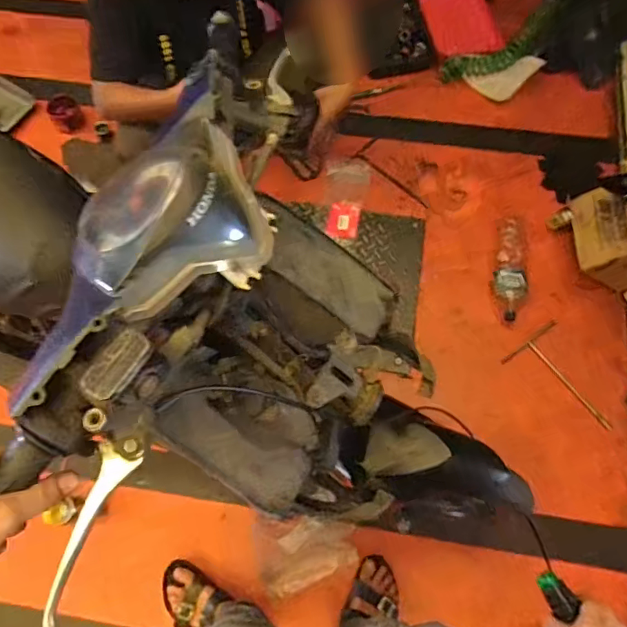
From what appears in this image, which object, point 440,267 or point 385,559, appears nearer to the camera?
point 385,559

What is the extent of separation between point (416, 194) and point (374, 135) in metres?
0.317

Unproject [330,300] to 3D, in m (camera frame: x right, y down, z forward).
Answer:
(0.022, -0.017, 0.679)

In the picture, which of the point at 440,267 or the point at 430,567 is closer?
the point at 430,567

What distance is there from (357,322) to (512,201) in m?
1.208

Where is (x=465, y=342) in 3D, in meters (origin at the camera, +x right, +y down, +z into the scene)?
(0.455, 0.086, 1.562)

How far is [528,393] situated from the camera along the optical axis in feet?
4.741

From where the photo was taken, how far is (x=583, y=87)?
1.990 m

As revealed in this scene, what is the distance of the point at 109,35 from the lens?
4.303ft

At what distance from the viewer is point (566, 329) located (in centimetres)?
154.1

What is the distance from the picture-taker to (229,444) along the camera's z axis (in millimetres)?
595

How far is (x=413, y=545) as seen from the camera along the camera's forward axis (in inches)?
50.65

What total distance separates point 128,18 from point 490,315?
1256 mm

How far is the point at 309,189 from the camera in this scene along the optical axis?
1843 mm

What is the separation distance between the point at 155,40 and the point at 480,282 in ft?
3.646

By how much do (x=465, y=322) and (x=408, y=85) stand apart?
37.48 inches

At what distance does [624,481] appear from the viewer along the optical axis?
4.368 feet

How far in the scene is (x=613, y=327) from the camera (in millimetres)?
1484

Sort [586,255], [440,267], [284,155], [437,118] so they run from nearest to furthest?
[586,255] → [440,267] → [284,155] → [437,118]

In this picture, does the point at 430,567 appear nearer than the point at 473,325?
Yes

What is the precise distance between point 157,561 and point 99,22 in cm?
136.2

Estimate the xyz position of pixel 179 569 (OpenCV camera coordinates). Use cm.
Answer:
(-31.8, 60.7, 123.8)

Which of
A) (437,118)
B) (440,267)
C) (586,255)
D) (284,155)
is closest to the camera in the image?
(586,255)
